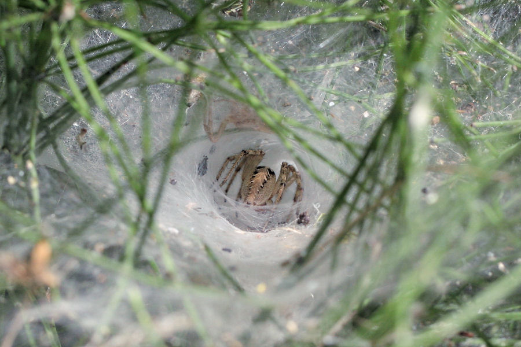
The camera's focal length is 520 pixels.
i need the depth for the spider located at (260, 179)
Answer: 0.151 m.
